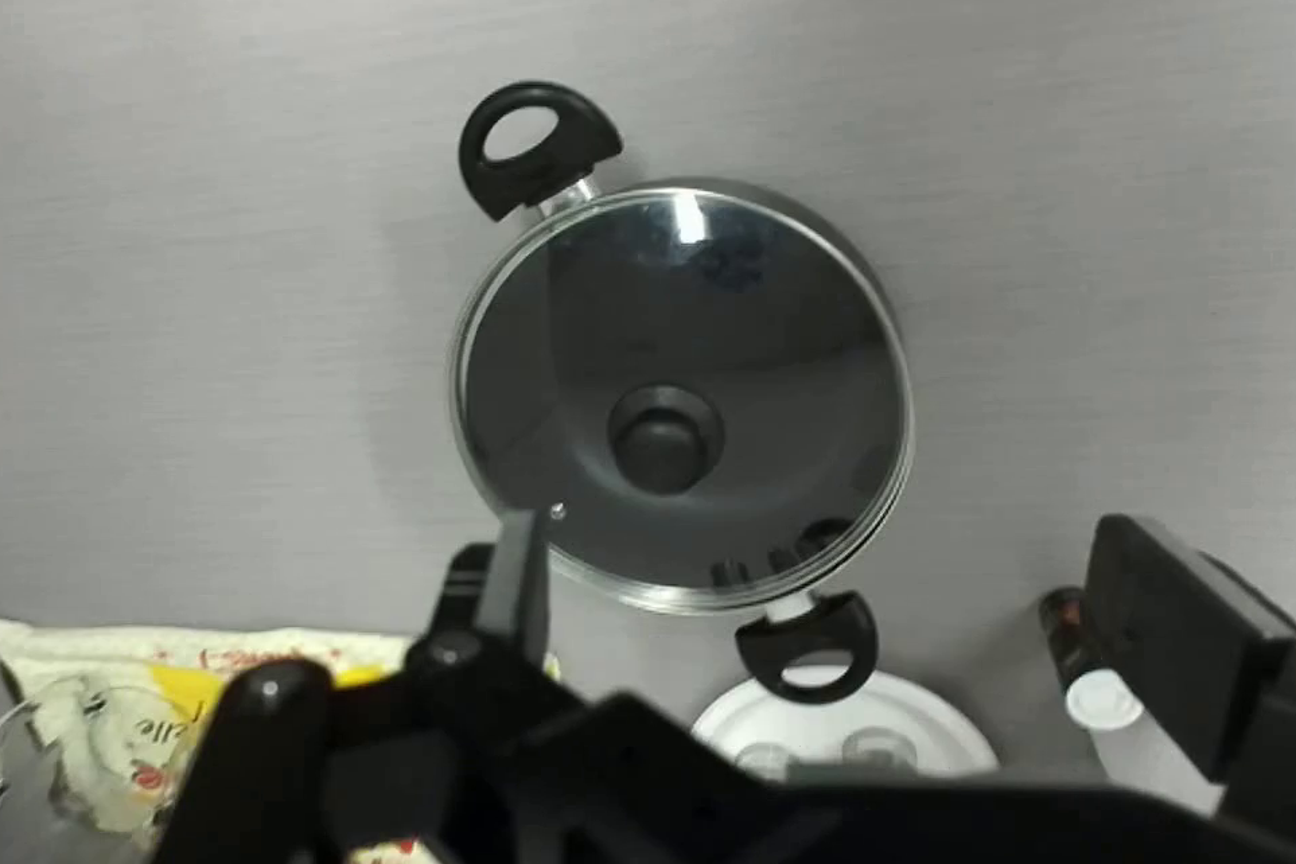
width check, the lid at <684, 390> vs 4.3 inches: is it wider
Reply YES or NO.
YES

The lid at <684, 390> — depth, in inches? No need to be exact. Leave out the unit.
20

